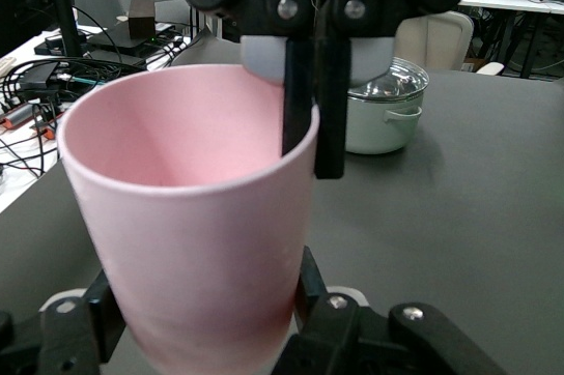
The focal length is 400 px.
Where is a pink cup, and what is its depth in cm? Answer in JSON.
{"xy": [196, 208], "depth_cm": 7.8}
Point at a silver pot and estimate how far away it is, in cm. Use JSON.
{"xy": [385, 111], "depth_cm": 74.3}
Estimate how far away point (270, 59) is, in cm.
10.8
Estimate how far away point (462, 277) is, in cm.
57.6
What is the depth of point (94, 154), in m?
0.111
